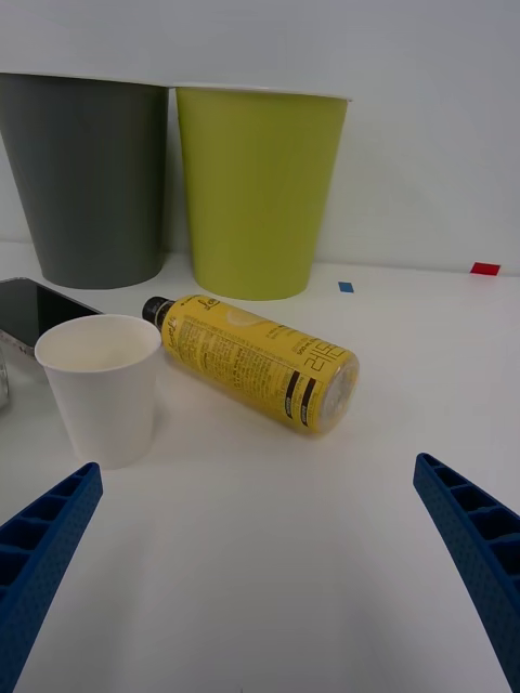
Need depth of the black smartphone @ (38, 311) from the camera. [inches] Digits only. 15.3
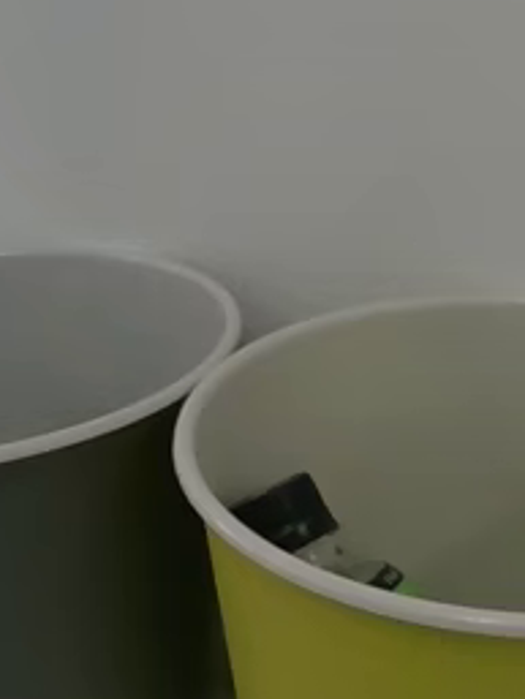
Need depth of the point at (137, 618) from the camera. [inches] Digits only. 15.0
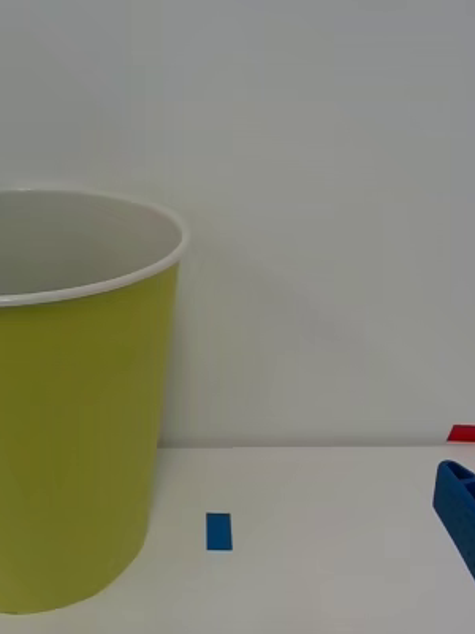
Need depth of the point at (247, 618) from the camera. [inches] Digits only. 15.8
